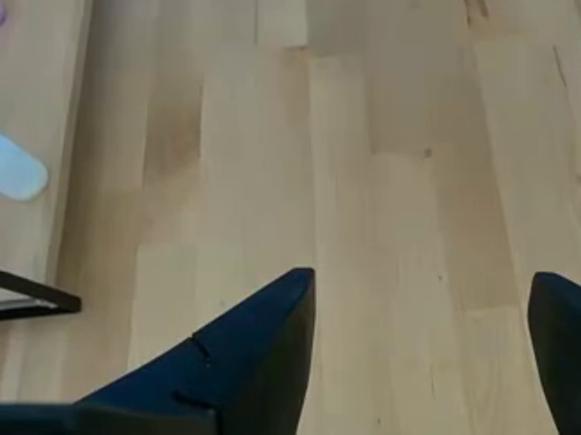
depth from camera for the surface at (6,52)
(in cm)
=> 50.6
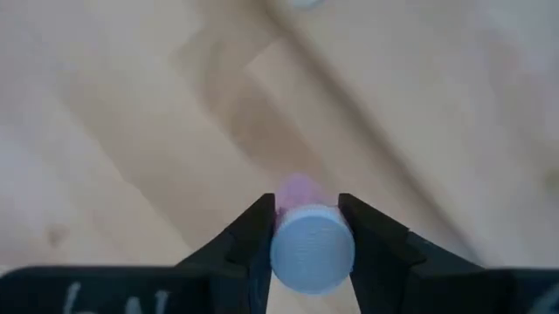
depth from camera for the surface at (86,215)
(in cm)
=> 25.2
